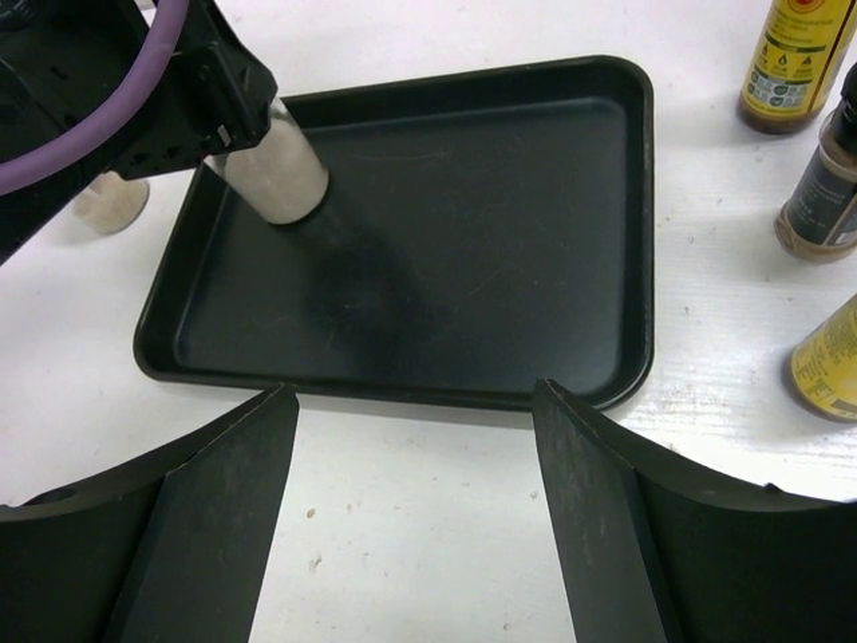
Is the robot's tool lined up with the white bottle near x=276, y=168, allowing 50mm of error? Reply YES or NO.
NO
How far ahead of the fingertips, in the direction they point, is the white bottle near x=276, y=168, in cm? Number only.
23.3
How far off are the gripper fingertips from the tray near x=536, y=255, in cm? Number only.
20.1
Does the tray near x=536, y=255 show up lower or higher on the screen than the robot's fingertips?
higher
